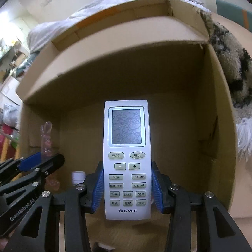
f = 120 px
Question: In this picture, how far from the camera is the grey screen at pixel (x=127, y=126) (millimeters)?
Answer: Looks like 112 mm.

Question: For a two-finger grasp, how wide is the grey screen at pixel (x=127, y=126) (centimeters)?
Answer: Just about 2.7 cm.

